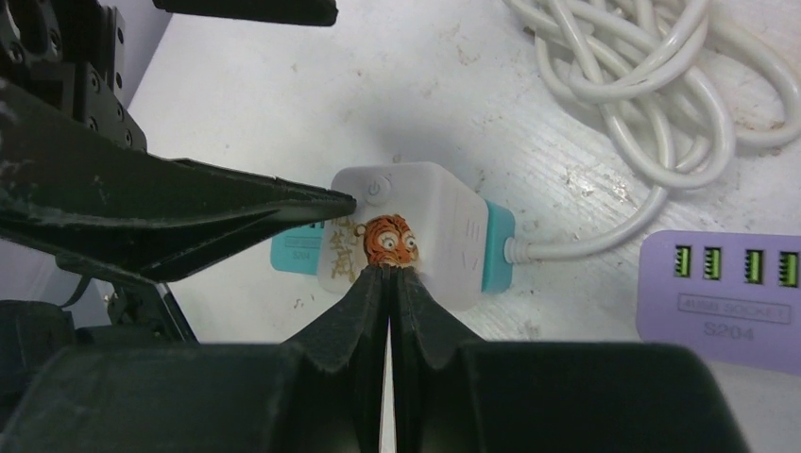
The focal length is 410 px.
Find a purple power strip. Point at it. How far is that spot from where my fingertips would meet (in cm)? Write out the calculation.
Where the fingertips would meet: pixel (389, 276), depth ≈ 14.9 cm
Purple power strip: pixel (726, 316), depth ≈ 15.1 cm
Forward = object depth − fingertip depth = 15.1 − 14.9 = 0.2 cm
Right of the fingertips ≈ 12.6 cm
Down from the fingertips ≈ 1.6 cm
Total distance = √(forward² + right² + down²) = √(0.2² + 12.6² + 1.6²) = 12.7 cm
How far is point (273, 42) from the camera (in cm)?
35.9
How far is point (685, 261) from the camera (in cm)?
16.1
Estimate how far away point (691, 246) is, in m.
0.159
